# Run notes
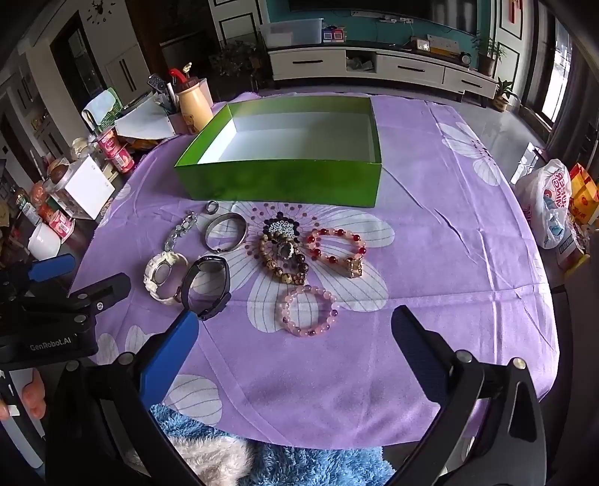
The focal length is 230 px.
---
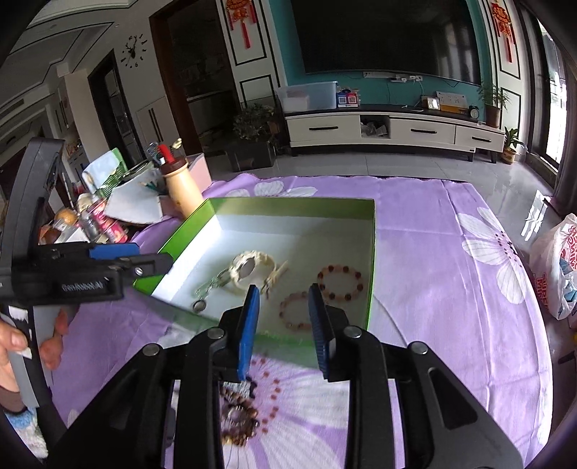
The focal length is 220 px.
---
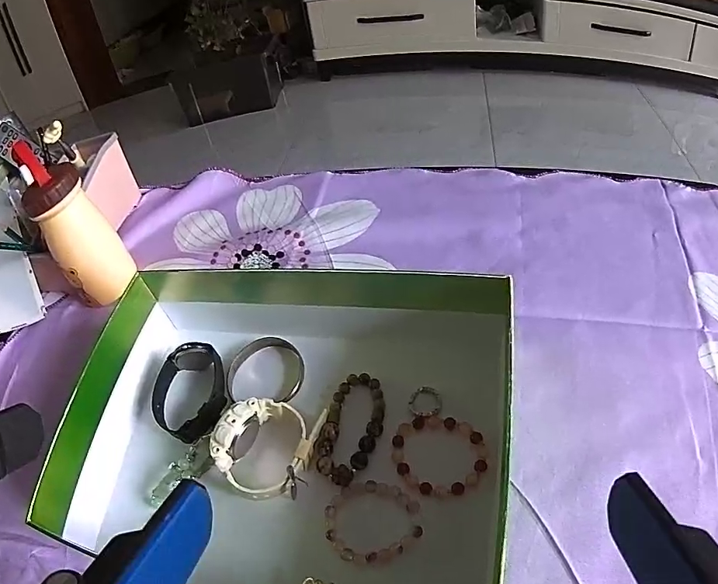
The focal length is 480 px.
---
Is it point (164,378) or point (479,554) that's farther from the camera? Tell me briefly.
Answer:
Point (164,378), by depth.
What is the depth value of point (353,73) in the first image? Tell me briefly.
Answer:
Roughly 143.7 cm.
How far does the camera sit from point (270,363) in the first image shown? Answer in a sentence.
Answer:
It's about 20.2 cm away.
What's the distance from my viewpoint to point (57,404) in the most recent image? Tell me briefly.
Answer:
Around 36.6 cm.
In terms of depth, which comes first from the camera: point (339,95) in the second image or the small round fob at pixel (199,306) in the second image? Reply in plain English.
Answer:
The small round fob at pixel (199,306) in the second image, I think.
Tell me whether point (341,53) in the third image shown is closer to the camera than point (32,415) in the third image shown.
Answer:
no
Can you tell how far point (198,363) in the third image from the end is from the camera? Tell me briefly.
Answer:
20.5 cm, roughly.
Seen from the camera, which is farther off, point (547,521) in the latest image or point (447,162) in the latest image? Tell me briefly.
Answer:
point (447,162) in the latest image
